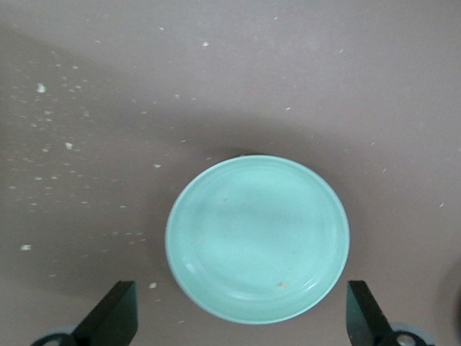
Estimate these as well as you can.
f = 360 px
The true width of the mint-green plate is 20.2 centimetres.
